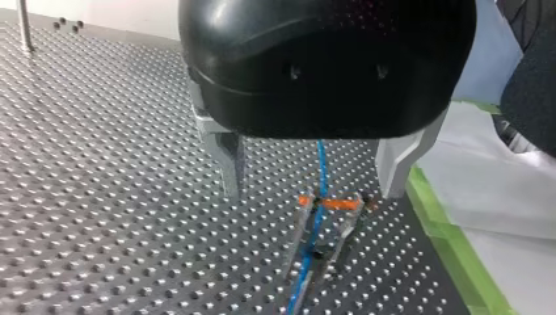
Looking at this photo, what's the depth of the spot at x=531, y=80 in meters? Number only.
0.793
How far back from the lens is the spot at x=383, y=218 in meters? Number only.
0.462
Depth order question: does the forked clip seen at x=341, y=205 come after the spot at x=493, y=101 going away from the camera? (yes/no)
no
